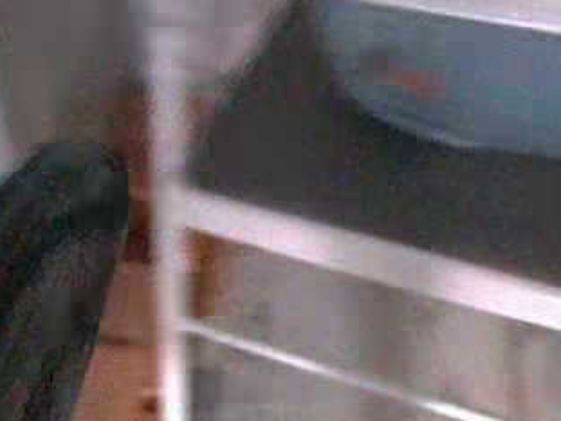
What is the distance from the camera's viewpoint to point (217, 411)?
87.3 cm

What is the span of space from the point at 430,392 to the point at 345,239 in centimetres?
41.2

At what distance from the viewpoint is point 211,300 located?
92.3cm

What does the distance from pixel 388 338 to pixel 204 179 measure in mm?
443

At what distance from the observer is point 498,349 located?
3.003ft

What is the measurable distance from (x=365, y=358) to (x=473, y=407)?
13.7cm

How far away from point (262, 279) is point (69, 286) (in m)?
0.911

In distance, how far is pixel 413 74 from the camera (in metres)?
0.508

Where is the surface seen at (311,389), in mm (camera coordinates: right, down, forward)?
(37, 210, 888)

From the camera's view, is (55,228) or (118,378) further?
(118,378)

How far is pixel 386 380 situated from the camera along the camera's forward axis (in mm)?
893

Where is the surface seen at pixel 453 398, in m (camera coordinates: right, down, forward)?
(0.204, 0.219, 0.876)

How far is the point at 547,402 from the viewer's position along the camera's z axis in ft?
2.852

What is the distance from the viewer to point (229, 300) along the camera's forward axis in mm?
966

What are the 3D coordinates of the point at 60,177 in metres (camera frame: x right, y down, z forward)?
(-0.025, -0.004, 0.085)

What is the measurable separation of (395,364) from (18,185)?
86.2 cm

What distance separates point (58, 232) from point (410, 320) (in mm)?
896

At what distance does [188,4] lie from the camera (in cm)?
55.4

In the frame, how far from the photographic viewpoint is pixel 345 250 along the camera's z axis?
21.56 inches
